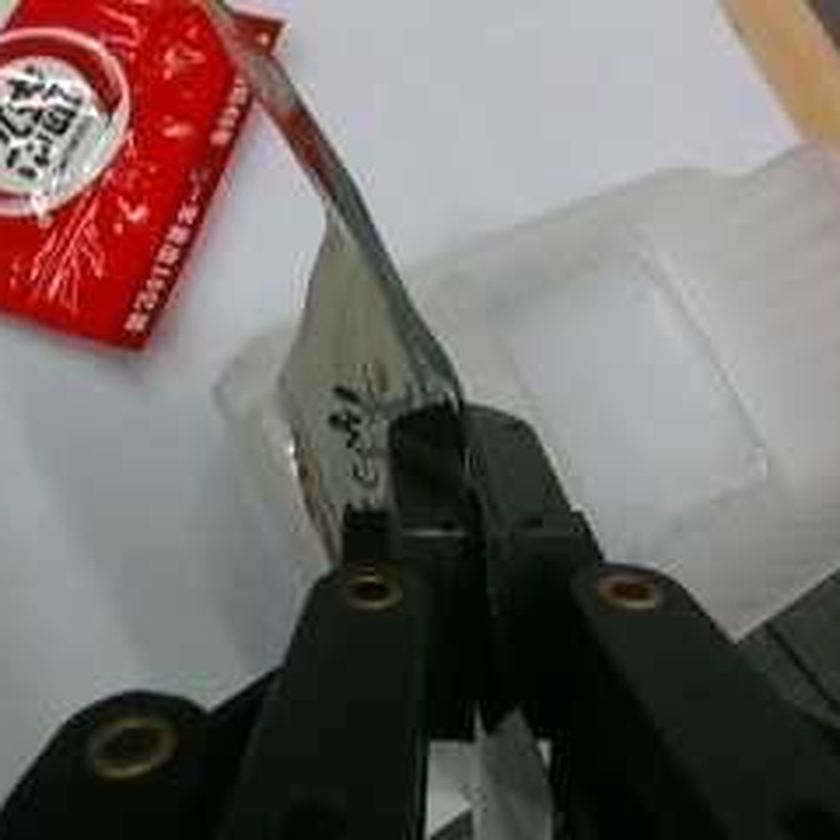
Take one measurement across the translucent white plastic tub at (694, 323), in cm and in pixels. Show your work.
True span ≈ 15.4 cm
Opposite edges: (606, 198), (836, 566)
Span in the image = √((836 - 606)² + (566 - 198)²) = 434 px
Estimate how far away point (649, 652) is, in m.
0.060
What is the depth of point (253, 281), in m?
0.296
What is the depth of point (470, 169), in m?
0.334
